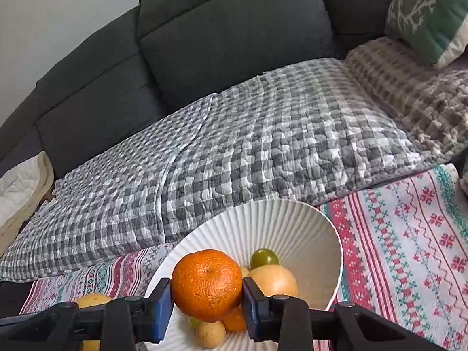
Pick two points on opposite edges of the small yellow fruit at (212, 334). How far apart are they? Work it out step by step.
True size ≈ 2.4 cm
Edges: (196, 335), (225, 334)
Size in the image = √((225 − 196)² + (335 − 334)²) = 29 px
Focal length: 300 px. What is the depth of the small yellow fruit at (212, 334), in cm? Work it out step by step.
Distance from the camera = focal length × true size / size in the image = 300 × 2.4 / 29 = 24.8 cm
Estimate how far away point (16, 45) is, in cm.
106.7
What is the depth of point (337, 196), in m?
0.312
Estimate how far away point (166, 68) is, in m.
0.832
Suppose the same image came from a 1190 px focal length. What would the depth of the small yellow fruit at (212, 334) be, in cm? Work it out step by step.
Distance from the camera = focal length × true size / size in the image = 1190 × 2.4 / 29 = 98.5 cm
